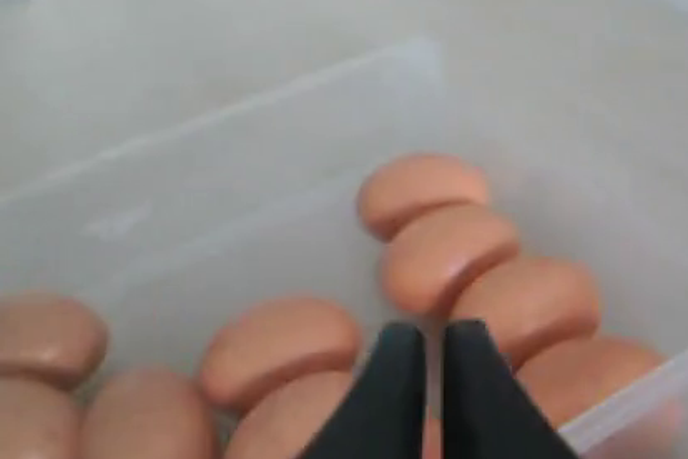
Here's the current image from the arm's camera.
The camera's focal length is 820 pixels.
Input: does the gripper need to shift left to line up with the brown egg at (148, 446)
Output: yes
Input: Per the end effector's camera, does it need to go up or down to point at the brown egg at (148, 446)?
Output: down
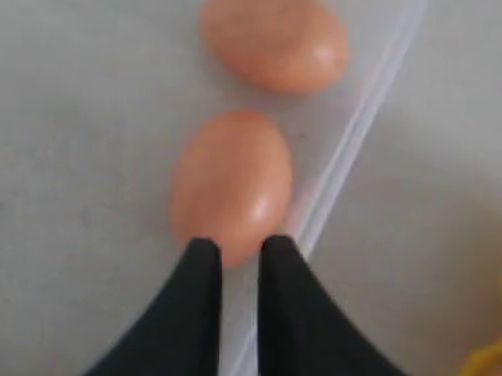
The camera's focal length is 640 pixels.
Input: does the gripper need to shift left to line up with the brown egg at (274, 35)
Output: no
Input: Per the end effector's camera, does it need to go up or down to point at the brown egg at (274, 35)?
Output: up
